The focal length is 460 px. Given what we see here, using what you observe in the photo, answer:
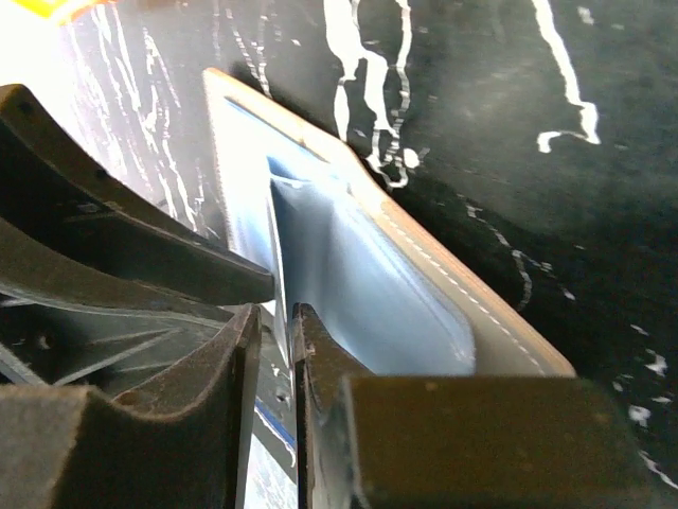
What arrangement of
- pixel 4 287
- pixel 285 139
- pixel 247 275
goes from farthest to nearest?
pixel 247 275 → pixel 285 139 → pixel 4 287

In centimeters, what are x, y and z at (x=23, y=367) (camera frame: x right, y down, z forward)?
(-10.1, 3.6, 13.7)

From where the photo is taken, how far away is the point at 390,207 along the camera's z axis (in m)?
0.12

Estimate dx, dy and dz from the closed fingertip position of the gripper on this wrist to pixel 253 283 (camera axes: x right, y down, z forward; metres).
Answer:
(-0.014, -0.007, 0.042)

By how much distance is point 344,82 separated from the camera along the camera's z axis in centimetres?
12.4

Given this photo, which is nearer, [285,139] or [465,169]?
[465,169]

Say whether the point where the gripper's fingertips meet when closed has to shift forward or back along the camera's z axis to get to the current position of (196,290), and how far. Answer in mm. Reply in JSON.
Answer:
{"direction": "forward", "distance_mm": 41}

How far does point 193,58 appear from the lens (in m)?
0.19

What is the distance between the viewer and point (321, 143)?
5.40 inches

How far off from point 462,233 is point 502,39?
0.04m

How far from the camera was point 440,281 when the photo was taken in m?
0.12

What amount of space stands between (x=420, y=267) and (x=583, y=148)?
0.157 feet

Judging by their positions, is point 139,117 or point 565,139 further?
point 139,117

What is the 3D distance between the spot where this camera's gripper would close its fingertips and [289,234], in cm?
2.9

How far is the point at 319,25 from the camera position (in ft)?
0.41

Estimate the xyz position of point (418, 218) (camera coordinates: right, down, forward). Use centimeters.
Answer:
(2.1, -0.9, 12.4)

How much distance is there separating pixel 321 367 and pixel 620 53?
0.07 meters

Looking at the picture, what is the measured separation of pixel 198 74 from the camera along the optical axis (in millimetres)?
193

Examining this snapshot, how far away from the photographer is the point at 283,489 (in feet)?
1.21

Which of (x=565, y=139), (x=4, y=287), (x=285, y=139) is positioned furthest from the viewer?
(x=285, y=139)

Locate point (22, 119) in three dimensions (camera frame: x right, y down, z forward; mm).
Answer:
(-104, -44, 141)

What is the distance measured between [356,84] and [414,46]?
22mm

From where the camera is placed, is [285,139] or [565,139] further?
[285,139]

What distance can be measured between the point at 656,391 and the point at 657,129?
0.163ft

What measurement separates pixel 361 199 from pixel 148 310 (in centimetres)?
7.8

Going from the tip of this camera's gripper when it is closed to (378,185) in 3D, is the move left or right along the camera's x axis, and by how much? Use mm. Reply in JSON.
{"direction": "right", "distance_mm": 32}

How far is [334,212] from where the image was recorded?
13.7cm
